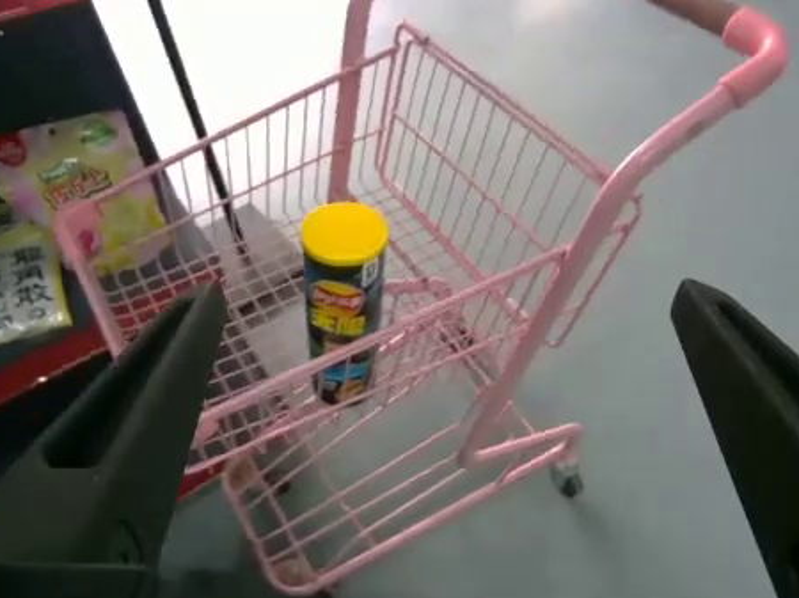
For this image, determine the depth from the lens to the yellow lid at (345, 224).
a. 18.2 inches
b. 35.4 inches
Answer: a. 18.2 inches
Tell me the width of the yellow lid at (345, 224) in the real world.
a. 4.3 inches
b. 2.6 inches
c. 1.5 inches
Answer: b. 2.6 inches
